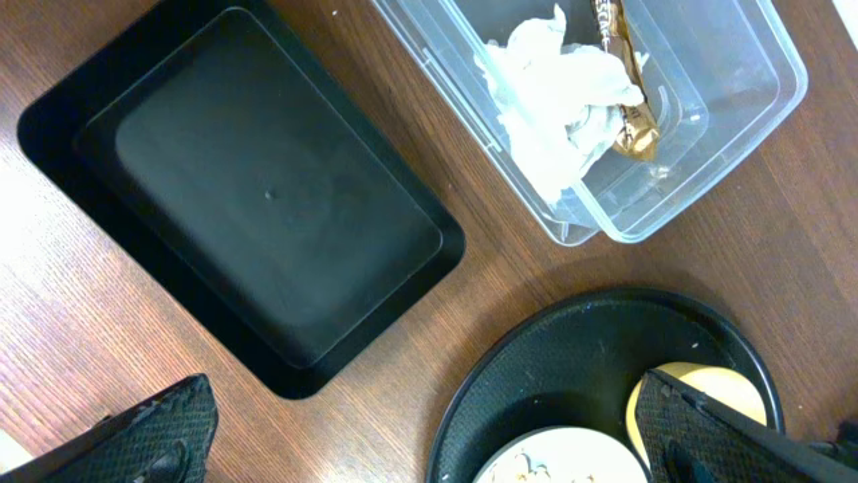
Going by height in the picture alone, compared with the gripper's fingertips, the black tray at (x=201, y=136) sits higher.
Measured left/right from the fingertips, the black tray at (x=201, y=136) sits 0.18 metres to the left.
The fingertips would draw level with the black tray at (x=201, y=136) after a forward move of 0.26 metres.
